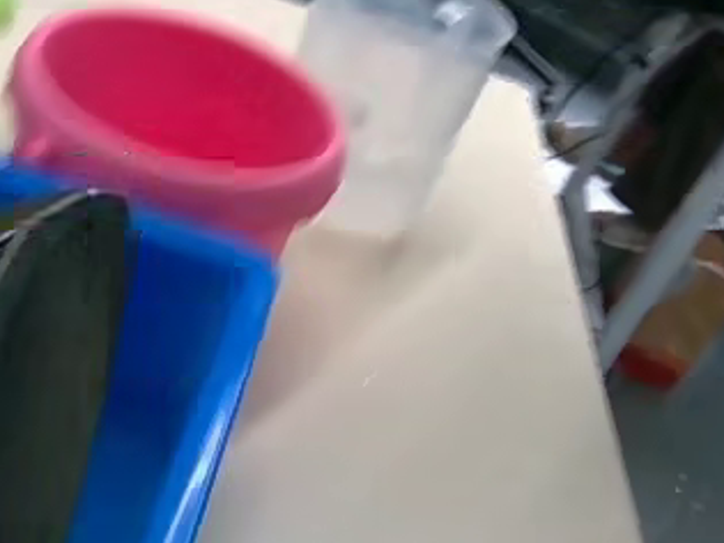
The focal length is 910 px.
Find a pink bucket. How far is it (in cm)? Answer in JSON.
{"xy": [260, 153], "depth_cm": 35.8}
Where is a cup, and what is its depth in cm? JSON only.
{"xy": [405, 42], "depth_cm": 38.8}
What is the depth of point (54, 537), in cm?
7.5
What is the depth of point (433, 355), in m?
0.403
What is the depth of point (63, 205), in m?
0.083
